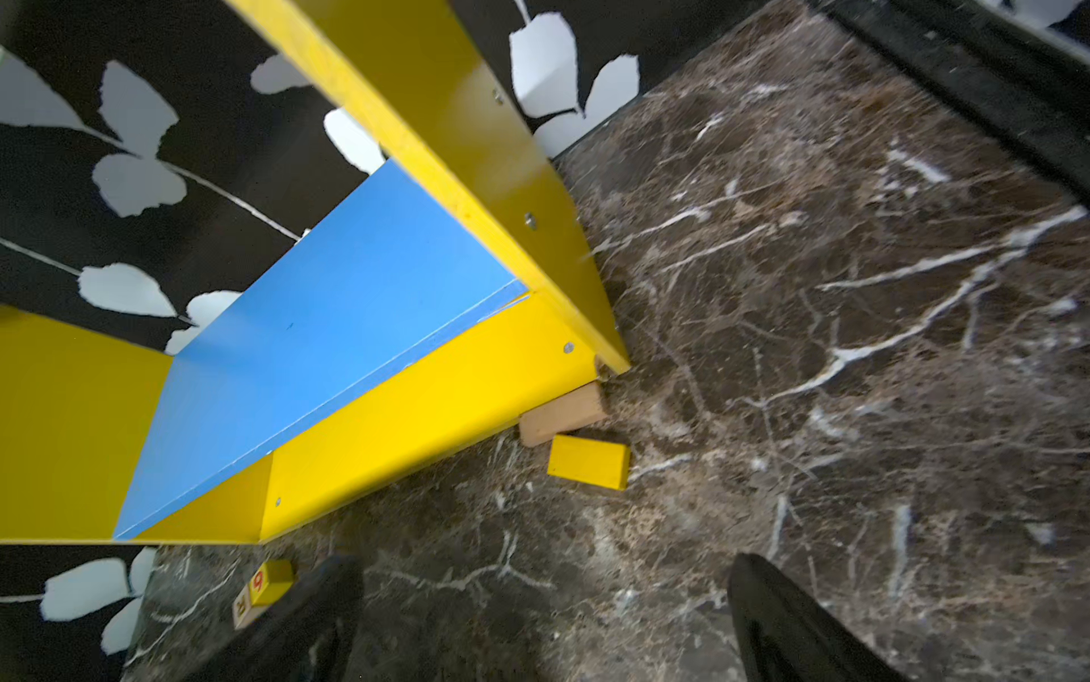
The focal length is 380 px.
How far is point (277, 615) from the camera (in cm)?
7.1
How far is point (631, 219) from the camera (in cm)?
35.6
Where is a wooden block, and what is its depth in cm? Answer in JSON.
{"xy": [569, 413], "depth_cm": 30.4}
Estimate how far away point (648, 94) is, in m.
0.40
